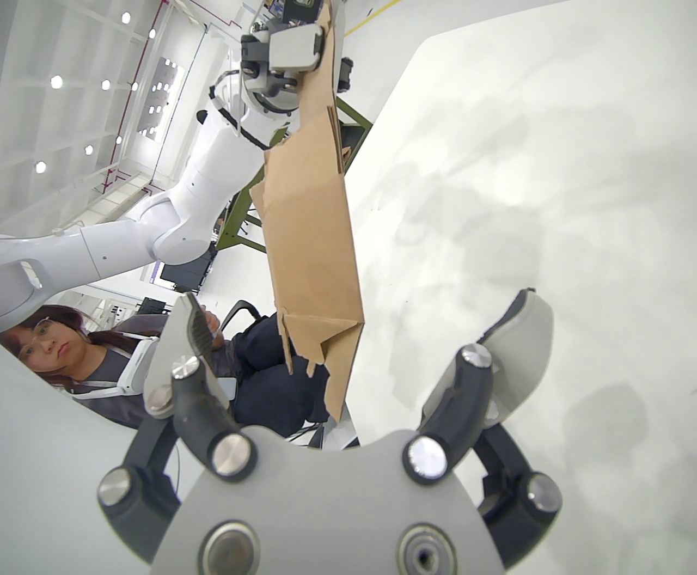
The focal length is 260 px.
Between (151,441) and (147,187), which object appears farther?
(147,187)

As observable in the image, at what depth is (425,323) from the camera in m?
0.322

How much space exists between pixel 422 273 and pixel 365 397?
7.65 inches

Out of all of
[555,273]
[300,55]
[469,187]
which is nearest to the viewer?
[300,55]

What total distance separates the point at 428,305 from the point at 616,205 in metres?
0.200

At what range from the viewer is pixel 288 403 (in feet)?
2.374

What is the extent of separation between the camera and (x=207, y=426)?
62 millimetres

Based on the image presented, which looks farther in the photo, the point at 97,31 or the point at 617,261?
the point at 97,31

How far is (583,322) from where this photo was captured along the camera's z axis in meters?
0.190

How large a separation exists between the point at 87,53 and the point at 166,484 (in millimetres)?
6485

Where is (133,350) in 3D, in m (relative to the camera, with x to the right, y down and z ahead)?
(-0.589, 0.214, 0.730)

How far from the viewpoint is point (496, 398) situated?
0.076 meters

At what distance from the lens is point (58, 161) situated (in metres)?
4.110

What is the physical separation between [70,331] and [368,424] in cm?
81.6

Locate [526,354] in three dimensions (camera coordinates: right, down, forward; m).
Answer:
(0.056, 0.023, 0.074)

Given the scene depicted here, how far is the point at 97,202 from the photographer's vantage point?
16.172 ft

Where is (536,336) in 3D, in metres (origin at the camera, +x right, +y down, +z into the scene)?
(0.061, 0.019, 0.076)

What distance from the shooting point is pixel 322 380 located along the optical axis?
0.721 m

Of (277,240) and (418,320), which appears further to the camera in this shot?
(418,320)

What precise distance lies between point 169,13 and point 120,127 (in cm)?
235.9

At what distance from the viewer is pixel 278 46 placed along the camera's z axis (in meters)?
0.167

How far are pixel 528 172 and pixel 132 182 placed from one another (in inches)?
272.45

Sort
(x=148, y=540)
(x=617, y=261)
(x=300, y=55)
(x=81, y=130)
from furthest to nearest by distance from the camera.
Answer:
(x=81, y=130), (x=617, y=261), (x=300, y=55), (x=148, y=540)
